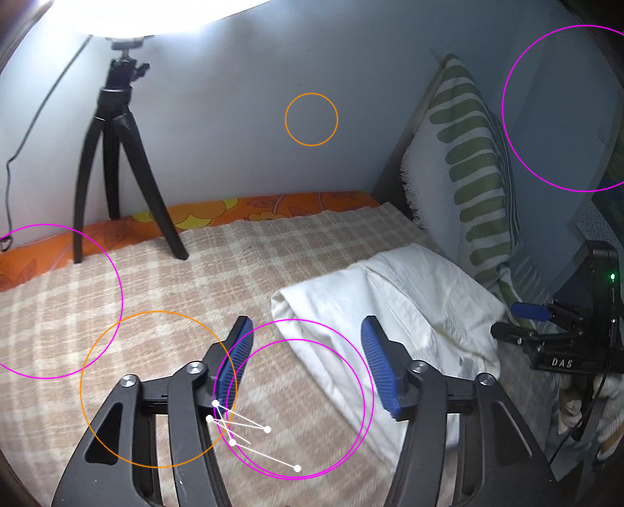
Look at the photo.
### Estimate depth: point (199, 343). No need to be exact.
~18 centimeters

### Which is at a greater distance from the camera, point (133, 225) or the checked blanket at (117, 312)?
point (133, 225)

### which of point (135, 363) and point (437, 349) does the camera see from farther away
point (437, 349)

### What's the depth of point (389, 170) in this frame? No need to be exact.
~50 centimeters

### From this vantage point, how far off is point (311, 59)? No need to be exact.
~23 centimeters

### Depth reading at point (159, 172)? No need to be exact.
~25 centimeters

